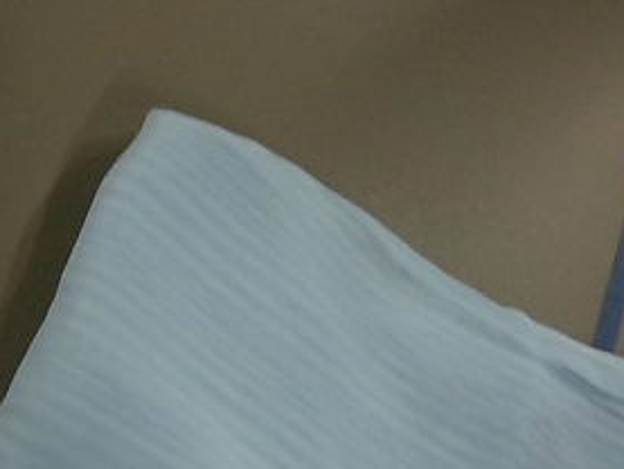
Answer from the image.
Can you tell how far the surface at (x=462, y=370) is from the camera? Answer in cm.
34.8 centimeters
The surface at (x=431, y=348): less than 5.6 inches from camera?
No
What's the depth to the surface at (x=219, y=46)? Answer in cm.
34.0 centimeters
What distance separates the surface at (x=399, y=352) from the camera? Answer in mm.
337 millimeters
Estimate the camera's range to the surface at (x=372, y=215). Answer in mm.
349 millimeters
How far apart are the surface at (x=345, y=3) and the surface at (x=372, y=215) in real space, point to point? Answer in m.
0.078 meters
